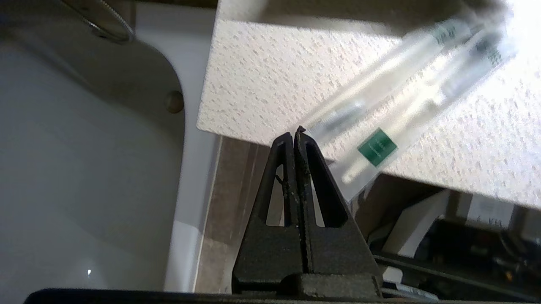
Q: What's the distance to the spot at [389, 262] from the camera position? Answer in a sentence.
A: The range from the camera to the spot at [389, 262] is 0.292 m.
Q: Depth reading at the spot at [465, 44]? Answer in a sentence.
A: The spot at [465, 44] lies at roughly 0.236 m from the camera.
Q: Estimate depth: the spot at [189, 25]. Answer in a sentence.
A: The picture puts the spot at [189, 25] at a depth of 0.593 m.
